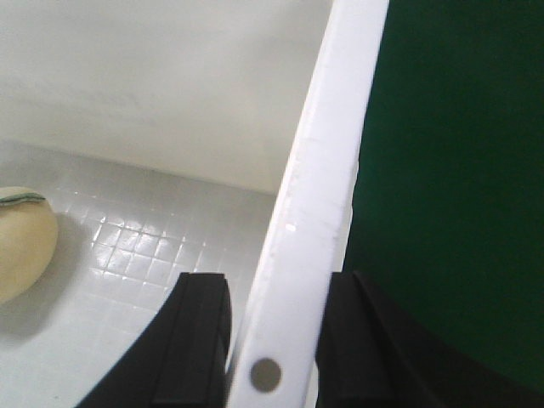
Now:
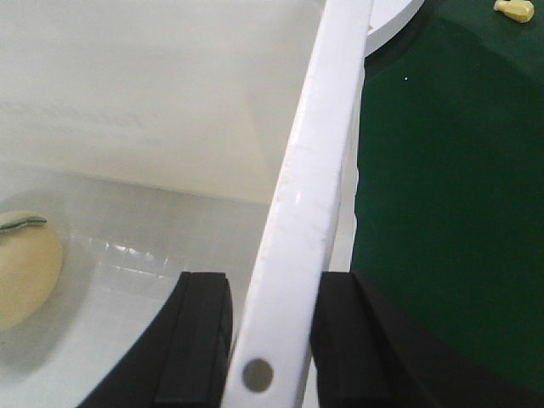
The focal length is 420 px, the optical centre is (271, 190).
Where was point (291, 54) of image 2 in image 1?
[294, 39]
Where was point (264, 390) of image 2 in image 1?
moved
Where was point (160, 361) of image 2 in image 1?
on the gripper
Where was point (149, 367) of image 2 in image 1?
on the gripper
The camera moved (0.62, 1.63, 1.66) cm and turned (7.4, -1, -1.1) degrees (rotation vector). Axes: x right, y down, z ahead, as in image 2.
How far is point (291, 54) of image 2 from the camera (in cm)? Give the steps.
Same point in image 1: (294, 39)
Lens distortion: small
Corrected for the turn = (294, 39) rotated by (-7.4, 1, 1.1) degrees = (303, 98)
Shift in y = 98 - 54 = 44 px
Pixels from centre = 98 - 190 = -92 px
Depth = (focal length * move down - pixels from centre * move ahead) / shift = (420 * 1.63 - (-92) * 1.66) / 44 = (684.6 - (-152.72)) / 44 = 837.32 / 44 = 19.0 cm
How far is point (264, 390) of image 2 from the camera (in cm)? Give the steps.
Same point in image 1: it moved, so can't triangulate
Depth by eye: about 7.9 cm
